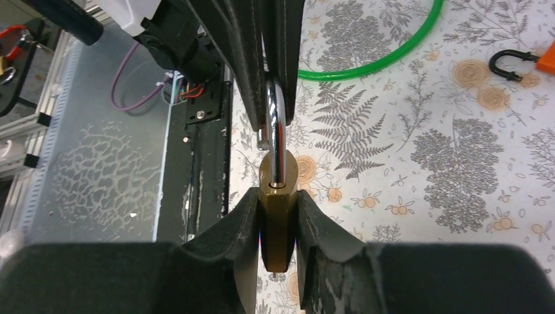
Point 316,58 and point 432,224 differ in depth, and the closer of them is point 432,224.
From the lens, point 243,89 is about 11.4cm away.
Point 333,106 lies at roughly 39.8cm from the camera.
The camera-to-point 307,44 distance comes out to 45.3cm.
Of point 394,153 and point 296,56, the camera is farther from point 394,153.
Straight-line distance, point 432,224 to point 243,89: 28.0cm.
